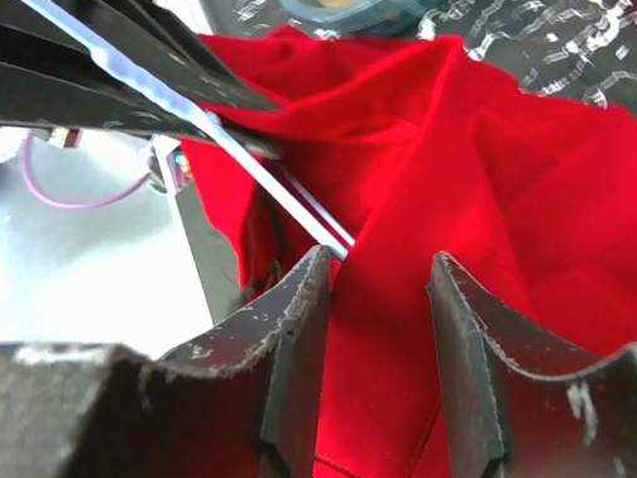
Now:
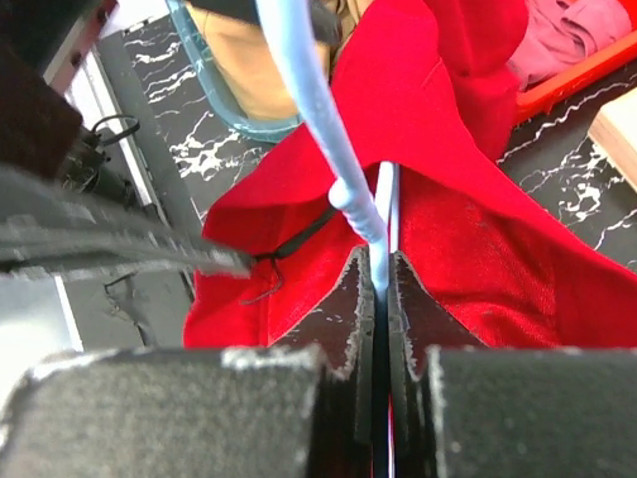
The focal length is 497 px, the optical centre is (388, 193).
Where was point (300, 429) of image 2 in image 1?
on the gripper
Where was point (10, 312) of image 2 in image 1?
[141, 237]
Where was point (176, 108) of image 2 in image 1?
[264, 21]
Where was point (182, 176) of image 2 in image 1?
hidden
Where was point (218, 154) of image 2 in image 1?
hidden
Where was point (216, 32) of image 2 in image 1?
out of view
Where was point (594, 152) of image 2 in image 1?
out of view
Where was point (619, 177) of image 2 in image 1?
out of view
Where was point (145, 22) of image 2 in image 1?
out of view
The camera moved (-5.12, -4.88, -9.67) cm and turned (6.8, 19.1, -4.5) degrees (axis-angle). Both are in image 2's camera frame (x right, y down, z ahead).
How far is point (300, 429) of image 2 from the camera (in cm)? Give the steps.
Same point in image 1: it moves with the camera, so can't triangulate
Estimated depth: about 3.4 cm
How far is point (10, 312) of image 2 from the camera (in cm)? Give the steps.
Same point in image 1: (141, 237)
Lens distortion: small
With the camera's turn undone = (141, 237) rotated by (-6.8, -19.1, 4.5) degrees = (-133, 286)
Disparity in x = -133 - 10 = -143 px
Pixels from centre = -133 - 388 = -521 px
Depth = (focal length * move right - pixels from centre * move ahead) / disparity = (497 * (-5.12) - (-521) * (-9.67)) / (-143) = (-2544.64 - 5038.07) / (-143) = -7582.71 / (-143) = 53.0 cm
